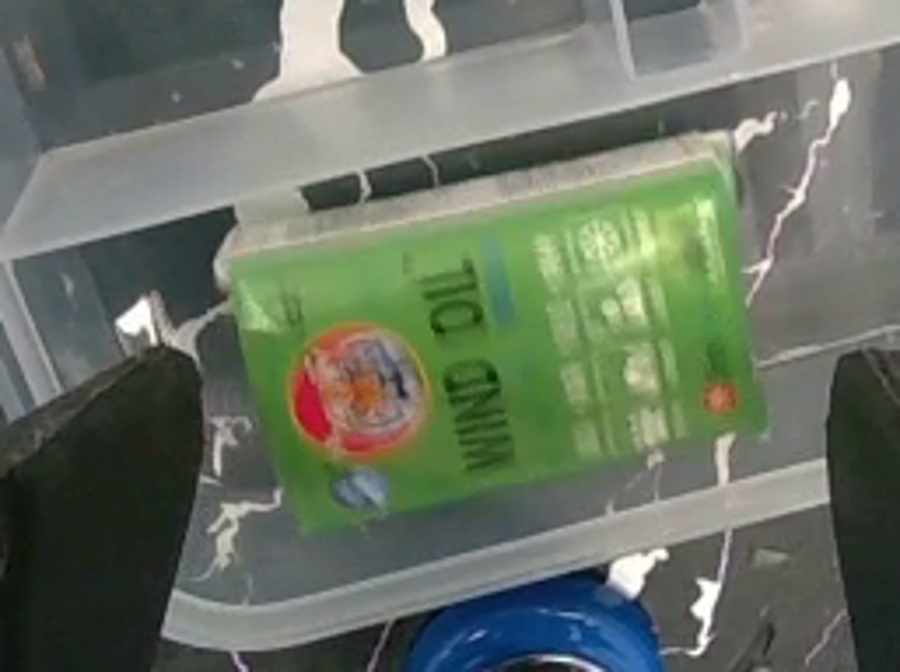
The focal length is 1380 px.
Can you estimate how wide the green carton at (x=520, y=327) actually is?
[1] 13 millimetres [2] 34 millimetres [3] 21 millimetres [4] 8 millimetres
2

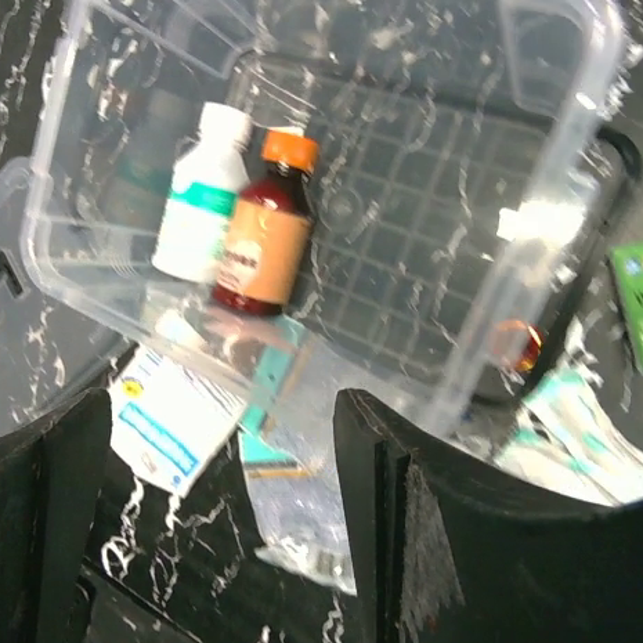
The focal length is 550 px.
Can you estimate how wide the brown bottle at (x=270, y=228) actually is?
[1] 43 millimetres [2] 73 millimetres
1

